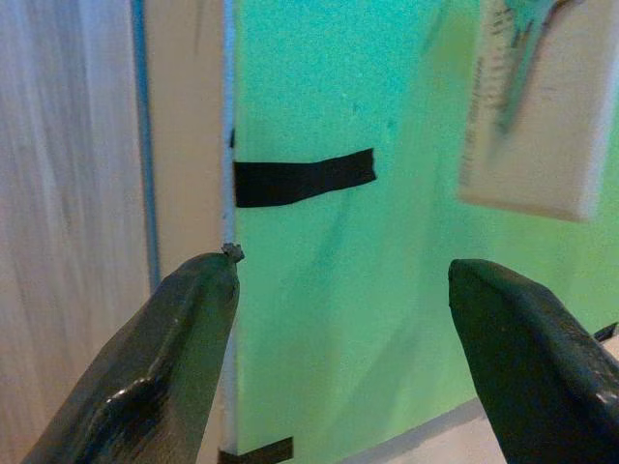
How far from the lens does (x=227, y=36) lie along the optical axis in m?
0.124

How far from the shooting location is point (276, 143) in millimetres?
141

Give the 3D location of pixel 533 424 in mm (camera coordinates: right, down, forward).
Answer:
(38, 32, 65)

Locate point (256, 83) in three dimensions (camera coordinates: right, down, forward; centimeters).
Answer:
(-1.8, -5.0, 13.1)

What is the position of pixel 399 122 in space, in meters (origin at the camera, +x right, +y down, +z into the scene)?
(0.038, -0.047, 0.165)

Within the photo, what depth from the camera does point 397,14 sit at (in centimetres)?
14.6

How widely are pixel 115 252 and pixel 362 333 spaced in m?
0.221

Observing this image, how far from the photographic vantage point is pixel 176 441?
6.4 cm

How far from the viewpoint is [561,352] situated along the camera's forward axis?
2.40 inches

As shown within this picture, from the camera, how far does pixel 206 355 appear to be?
0.249ft

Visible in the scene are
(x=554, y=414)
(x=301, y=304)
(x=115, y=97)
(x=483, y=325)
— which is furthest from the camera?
(x=115, y=97)

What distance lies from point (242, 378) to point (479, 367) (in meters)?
0.117

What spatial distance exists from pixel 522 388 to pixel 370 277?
12.3 centimetres

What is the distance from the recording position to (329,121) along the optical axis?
149 millimetres

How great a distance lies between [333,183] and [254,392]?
0.103 m

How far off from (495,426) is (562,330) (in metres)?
0.026

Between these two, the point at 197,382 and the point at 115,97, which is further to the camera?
the point at 115,97

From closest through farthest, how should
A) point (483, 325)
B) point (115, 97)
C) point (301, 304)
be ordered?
point (483, 325)
point (301, 304)
point (115, 97)

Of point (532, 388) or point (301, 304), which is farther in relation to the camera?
point (301, 304)

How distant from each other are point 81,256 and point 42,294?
40 mm

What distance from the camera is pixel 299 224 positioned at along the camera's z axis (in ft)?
0.521

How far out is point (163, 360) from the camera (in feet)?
0.198

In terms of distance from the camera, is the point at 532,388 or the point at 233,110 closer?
the point at 532,388
